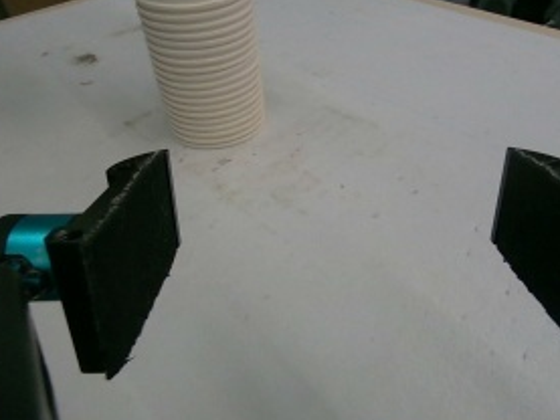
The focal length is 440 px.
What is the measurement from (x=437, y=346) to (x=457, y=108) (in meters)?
0.20

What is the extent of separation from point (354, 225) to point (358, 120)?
109 mm

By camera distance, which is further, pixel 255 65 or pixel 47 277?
pixel 255 65

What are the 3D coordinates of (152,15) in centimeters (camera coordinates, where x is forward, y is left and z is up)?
(25.4, 7.3, 11.3)

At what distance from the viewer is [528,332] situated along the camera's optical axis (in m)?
0.19

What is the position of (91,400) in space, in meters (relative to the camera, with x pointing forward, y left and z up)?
(0.189, 0.078, -0.080)

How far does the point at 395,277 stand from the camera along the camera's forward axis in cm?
22.1

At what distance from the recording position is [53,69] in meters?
0.42

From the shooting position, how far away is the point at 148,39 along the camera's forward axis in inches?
10.74

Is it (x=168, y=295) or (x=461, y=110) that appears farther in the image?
(x=461, y=110)

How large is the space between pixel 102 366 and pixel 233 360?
0.13m

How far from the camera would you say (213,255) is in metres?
0.24

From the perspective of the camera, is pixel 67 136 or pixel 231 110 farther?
pixel 67 136

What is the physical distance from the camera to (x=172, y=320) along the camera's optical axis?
0.21m

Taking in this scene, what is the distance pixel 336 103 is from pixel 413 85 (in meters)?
0.07

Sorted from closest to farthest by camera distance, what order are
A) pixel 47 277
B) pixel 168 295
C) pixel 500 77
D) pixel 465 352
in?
pixel 47 277 → pixel 465 352 → pixel 168 295 → pixel 500 77

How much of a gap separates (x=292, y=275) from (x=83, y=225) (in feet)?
0.52

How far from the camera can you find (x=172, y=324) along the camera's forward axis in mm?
212

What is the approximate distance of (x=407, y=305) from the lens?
0.685 ft

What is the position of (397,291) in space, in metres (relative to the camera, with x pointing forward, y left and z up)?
(0.215, -0.058, -0.040)

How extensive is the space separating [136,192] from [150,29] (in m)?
0.21

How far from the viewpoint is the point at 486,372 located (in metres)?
0.18

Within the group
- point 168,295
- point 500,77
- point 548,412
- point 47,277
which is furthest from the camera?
point 500,77
